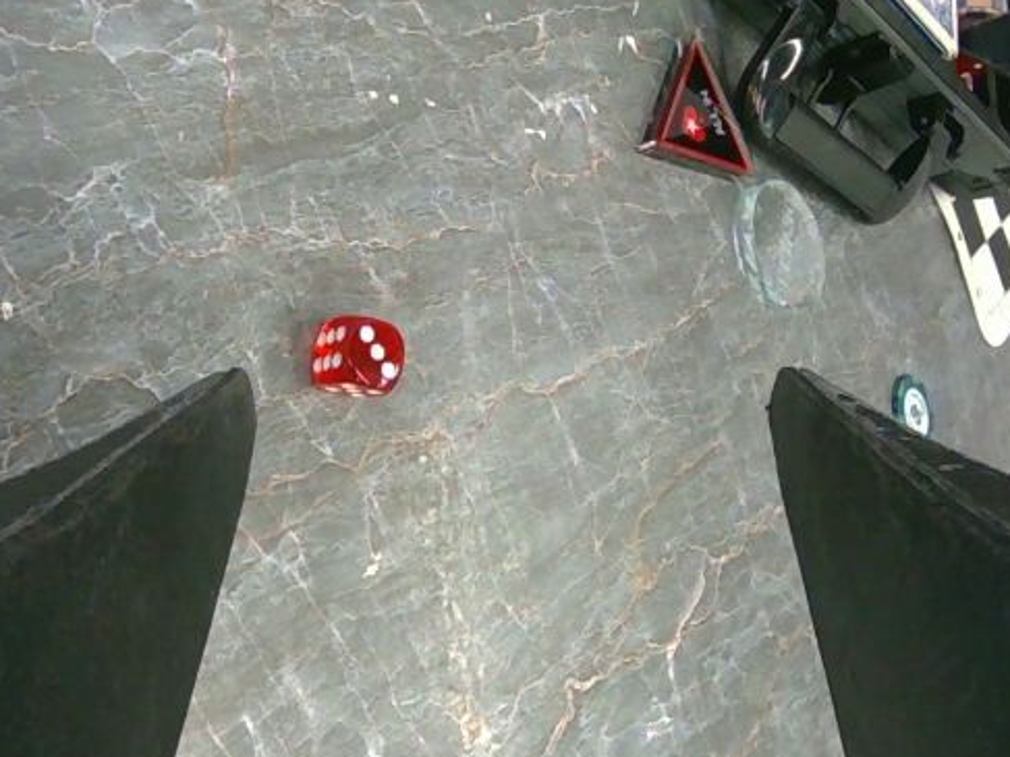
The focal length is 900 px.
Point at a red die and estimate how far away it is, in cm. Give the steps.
Location: (357, 347)
Edge pixels: (314, 352), (403, 357)
Size in pixels = √((403 - 314)² + (357 - 352)²) = 89 px
Actual size ≈ 2.2 cm
Depth = focal length × actual size / size in pixels = 900 × 2.2 / 89 = 22.2 cm
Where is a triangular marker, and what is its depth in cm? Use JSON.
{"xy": [693, 139], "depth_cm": 35.4}
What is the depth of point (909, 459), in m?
0.10
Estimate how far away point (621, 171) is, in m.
0.33
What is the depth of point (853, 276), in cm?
44.1
